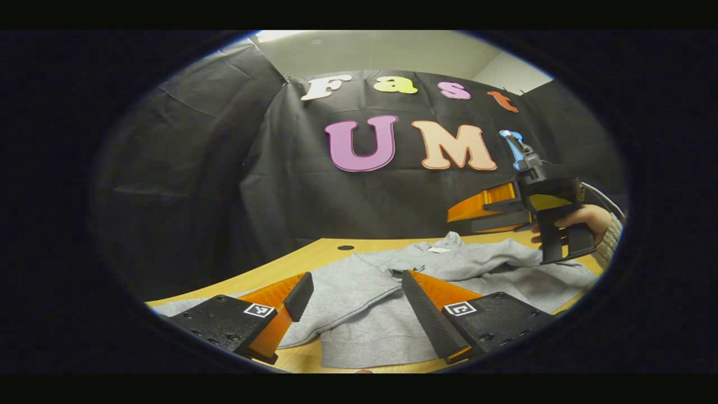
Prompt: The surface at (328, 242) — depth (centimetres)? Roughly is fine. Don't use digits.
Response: sixty-two centimetres

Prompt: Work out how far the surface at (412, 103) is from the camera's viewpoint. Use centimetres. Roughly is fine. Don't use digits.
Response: sixty-six centimetres

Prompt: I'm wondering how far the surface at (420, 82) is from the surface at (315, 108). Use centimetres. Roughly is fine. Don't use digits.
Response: fifty-five centimetres

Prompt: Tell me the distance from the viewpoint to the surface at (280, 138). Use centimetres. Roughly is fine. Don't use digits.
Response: sixty-seven centimetres

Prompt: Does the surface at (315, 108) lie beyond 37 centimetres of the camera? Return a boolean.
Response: true

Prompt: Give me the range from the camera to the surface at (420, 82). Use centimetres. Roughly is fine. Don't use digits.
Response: sixty-seven centimetres

